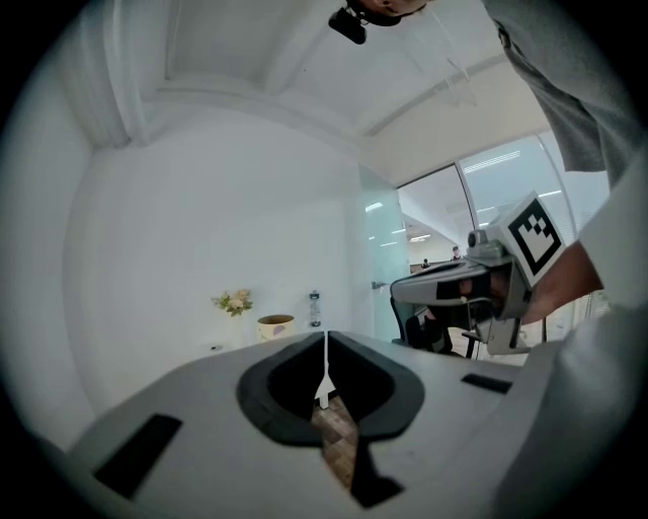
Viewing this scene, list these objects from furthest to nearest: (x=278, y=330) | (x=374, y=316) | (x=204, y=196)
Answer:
(x=374, y=316)
(x=204, y=196)
(x=278, y=330)

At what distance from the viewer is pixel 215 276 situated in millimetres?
778

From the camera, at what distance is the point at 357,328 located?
135.1cm

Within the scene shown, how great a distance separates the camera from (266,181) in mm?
1026

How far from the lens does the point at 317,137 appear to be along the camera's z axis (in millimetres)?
1376

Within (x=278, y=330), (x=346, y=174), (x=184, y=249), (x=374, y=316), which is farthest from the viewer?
(x=346, y=174)

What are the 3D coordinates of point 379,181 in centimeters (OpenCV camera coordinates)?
(73.9, -103.9, 189.3)

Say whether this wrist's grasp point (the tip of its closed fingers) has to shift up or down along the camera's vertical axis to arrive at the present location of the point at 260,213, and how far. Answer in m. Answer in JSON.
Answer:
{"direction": "up", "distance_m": 0.360}

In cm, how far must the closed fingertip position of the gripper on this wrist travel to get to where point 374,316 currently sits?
140.2

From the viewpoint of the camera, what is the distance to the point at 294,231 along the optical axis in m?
1.108

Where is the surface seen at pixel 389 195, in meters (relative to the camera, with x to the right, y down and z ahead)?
(0.917, -0.899, 1.996)

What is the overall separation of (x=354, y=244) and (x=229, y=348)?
1.277m

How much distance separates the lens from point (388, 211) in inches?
74.93

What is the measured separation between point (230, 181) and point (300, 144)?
0.781m

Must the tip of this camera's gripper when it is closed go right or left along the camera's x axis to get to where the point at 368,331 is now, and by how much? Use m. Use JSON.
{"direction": "right", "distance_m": 0.426}

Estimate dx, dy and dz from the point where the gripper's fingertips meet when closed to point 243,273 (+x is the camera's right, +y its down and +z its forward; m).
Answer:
(-0.510, 0.040, 0.764)

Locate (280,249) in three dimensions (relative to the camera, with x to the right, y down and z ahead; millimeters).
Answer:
(-305, -57, 1034)

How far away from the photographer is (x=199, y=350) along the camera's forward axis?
60.0cm

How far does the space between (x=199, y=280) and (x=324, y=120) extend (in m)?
2.088

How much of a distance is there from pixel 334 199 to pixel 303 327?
1145mm

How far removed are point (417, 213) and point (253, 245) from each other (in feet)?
10.657

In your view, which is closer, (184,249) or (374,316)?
(184,249)

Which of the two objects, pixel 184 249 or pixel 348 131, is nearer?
pixel 184 249

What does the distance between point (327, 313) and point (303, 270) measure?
0.408 m

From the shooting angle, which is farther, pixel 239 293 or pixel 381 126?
pixel 381 126

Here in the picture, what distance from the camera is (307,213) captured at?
3.919 ft

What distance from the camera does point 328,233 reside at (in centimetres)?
129.0
